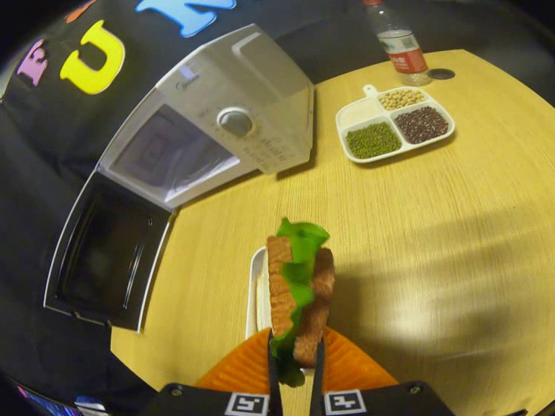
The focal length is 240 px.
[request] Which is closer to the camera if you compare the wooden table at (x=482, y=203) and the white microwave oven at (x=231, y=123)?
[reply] wooden table
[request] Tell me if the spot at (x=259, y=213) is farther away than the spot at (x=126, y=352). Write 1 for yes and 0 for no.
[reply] 0
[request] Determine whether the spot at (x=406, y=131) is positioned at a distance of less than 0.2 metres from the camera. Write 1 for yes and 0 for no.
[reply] 0
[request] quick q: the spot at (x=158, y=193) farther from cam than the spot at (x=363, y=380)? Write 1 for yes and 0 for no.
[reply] 1
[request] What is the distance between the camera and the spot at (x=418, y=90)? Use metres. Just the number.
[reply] 0.277
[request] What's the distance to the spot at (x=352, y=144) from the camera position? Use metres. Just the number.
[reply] 0.308
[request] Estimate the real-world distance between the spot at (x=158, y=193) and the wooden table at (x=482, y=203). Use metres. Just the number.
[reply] 0.622
